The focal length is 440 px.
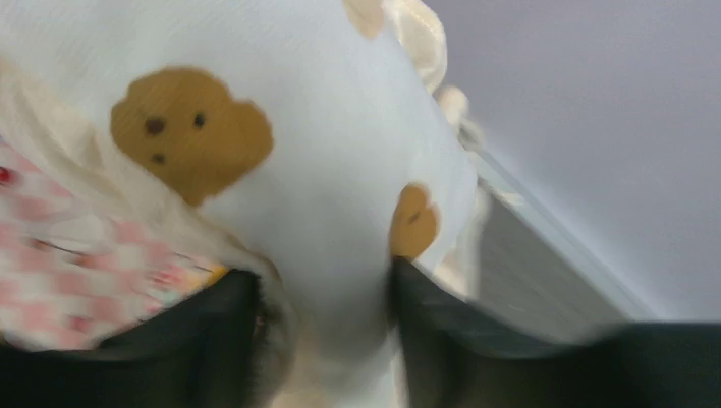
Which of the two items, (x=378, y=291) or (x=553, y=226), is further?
(x=553, y=226)

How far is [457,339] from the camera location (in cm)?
7.7

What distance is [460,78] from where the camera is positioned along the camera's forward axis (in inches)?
14.18

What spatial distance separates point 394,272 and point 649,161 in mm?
287

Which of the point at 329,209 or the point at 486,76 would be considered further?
the point at 486,76

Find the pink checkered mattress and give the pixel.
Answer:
[4,260]

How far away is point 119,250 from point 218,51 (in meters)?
0.20

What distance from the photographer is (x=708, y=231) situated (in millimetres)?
350

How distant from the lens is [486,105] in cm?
36.8

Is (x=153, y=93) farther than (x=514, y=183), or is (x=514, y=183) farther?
(x=514, y=183)

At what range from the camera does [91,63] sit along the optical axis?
0.10 meters

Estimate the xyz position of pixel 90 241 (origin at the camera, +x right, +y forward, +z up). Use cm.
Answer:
(-16.3, 25.4, -2.3)

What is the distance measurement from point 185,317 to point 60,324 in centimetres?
22.9

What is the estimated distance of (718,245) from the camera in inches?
14.05

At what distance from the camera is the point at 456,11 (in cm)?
31.1

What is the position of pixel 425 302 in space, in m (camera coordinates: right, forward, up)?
(0.014, 0.100, -0.022)

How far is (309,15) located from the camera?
0.11 m

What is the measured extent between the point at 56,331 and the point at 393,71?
252mm
